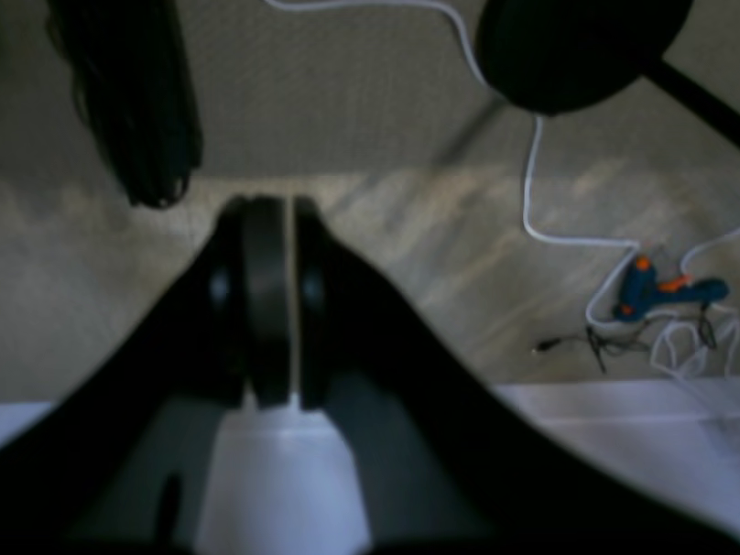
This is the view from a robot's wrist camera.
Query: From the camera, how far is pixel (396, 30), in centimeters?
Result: 54.6 cm
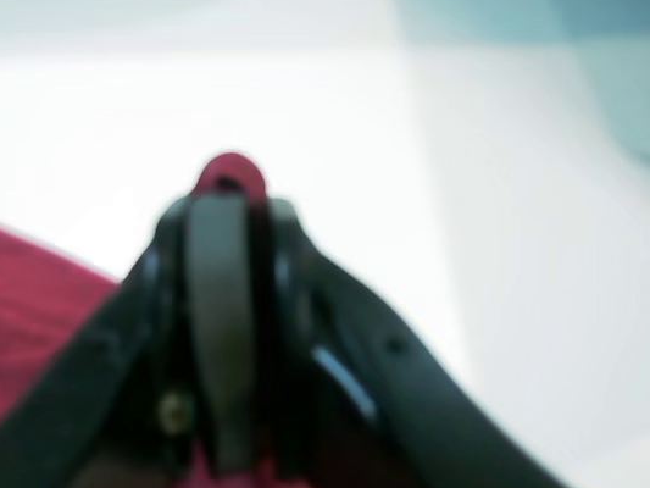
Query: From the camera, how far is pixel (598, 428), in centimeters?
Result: 30.0 cm
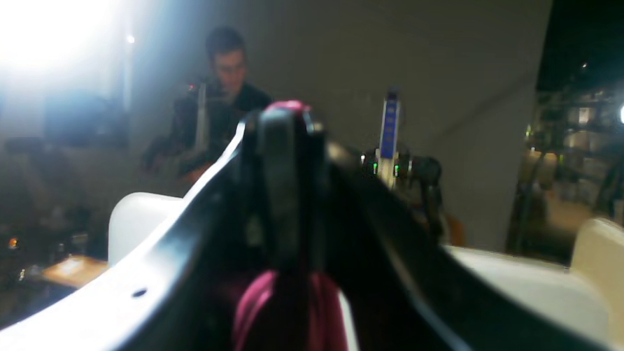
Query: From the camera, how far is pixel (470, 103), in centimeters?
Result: 243.5 cm
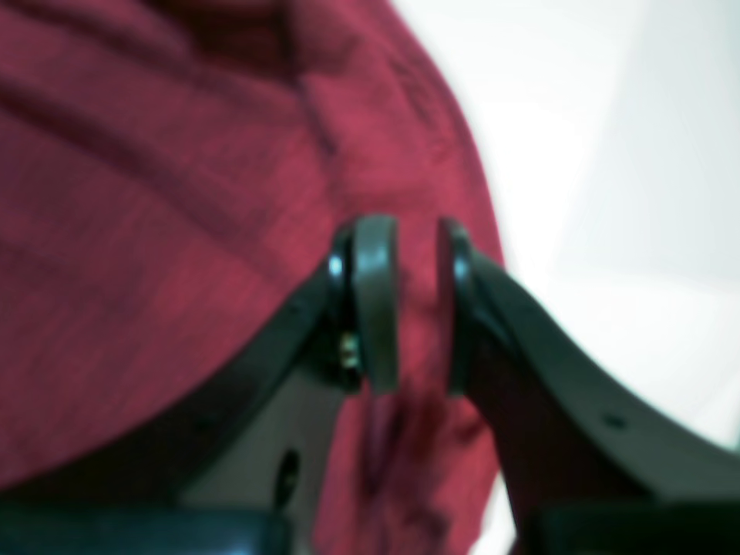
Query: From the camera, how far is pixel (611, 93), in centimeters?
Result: 23.8 cm
